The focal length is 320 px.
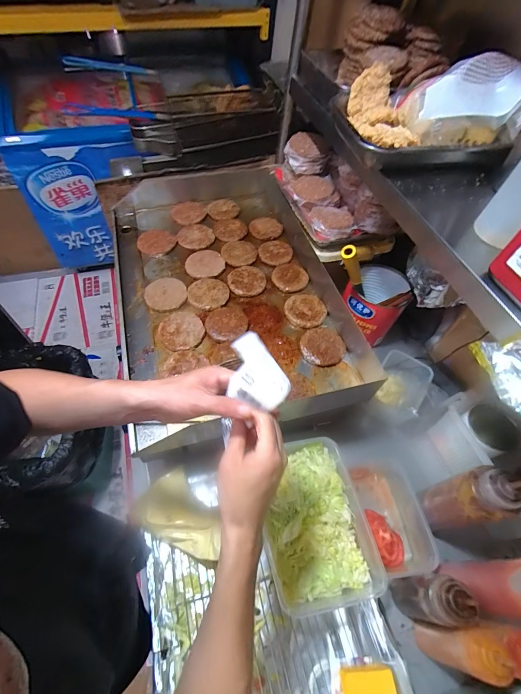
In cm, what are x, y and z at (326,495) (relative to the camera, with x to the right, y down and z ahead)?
(12.3, 28.0, 60.4)

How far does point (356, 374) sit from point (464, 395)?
25.5cm

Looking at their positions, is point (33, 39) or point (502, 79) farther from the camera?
point (33, 39)

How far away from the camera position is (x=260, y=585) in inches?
22.49

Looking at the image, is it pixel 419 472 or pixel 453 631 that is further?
pixel 419 472

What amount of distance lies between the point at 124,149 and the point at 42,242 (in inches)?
26.96

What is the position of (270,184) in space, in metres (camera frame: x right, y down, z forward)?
(0.027, -0.466, 0.950)

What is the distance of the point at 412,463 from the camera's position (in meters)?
0.776

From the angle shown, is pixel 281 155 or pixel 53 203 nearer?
pixel 281 155

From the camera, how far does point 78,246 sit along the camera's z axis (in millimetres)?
1617

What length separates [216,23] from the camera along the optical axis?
126.6cm

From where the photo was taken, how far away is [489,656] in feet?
1.431

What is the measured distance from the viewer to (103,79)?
1.360 m

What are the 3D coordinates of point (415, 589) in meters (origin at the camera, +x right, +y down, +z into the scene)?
(0.250, 0.396, 0.527)

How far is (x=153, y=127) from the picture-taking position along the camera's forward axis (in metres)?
1.130

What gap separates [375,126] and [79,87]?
1453 millimetres

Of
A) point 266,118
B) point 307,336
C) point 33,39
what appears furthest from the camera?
point 33,39

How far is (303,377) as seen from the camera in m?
0.654

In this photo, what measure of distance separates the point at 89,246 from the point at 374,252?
1448 millimetres

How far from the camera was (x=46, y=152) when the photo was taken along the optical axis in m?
1.255

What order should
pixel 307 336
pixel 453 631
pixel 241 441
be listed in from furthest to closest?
pixel 307 336 > pixel 453 631 > pixel 241 441

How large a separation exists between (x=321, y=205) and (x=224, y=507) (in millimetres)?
739

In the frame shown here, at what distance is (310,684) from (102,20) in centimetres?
188.0
